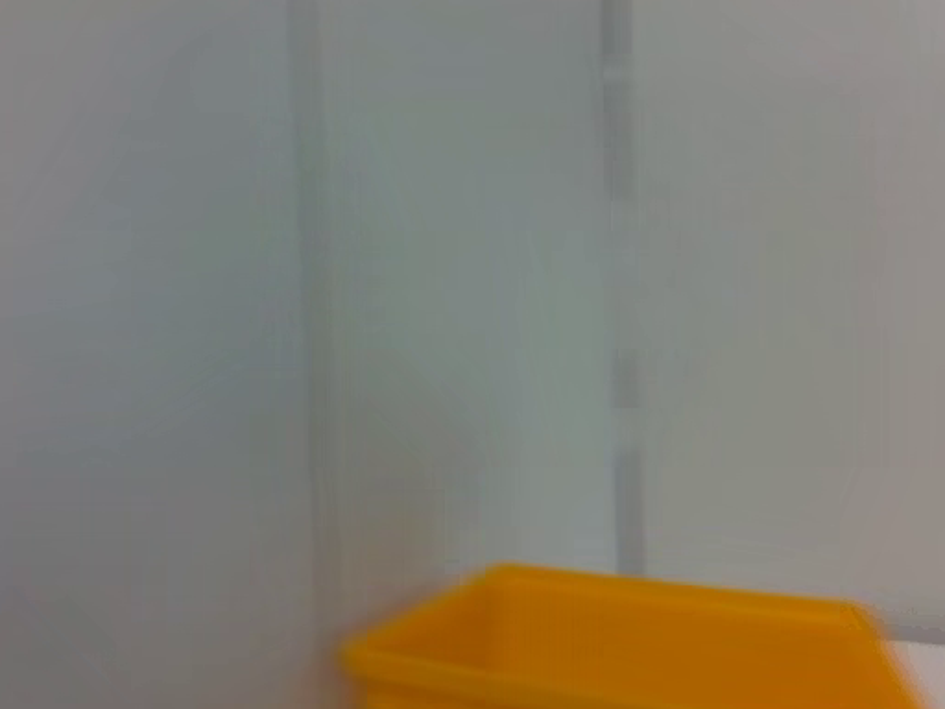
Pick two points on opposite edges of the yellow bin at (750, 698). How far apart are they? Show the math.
Physical span ≈ 23.8 cm
Edge pixels: (346, 663), (894, 663)
Apparent span = 894 - 346 = 548 px
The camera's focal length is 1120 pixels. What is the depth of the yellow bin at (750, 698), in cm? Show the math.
Depth = focal length · physical span / apparent span = 1120 · 23.8 / 548 = 48.6 cm
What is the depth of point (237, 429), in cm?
46.6
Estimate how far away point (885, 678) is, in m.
0.493
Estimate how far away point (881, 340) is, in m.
0.761
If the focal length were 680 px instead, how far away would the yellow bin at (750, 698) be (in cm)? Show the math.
Depth = focal length · physical span / apparent span = 680 · 23.8 / 548 = 29.5 cm
